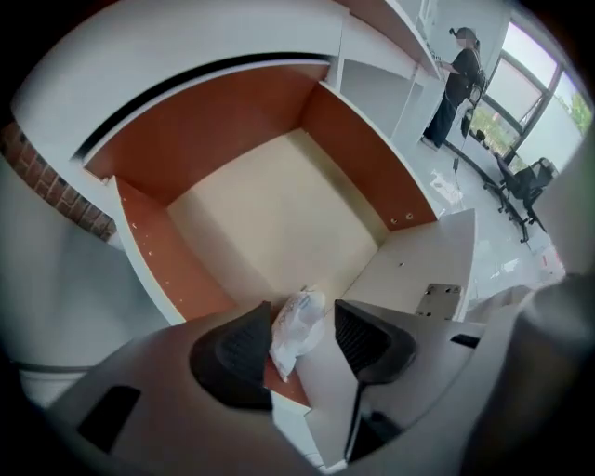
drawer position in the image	(279, 214)
